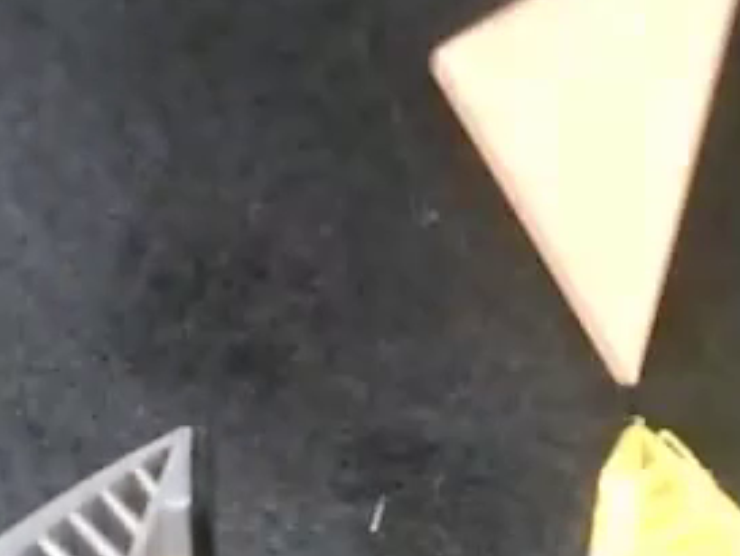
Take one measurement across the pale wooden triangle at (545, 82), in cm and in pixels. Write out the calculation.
Physical size ≈ 3.0 cm
Opposite edges: (435, 54), (705, 125)
Size in pixels = √((705 - 435)² + (125 - 54)²) = 279 px
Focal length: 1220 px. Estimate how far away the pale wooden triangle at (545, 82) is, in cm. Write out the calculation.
Depth = focal length × physical size / size in pixels = 1220 × 3.0 / 279 = 13.1 cm
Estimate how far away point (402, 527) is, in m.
0.151
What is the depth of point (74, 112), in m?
0.144
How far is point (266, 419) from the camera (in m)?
0.151
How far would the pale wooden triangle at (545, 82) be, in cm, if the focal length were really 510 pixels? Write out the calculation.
Depth = focal length × physical size / size in pixels = 510 × 3.0 / 279 = 5.5 cm
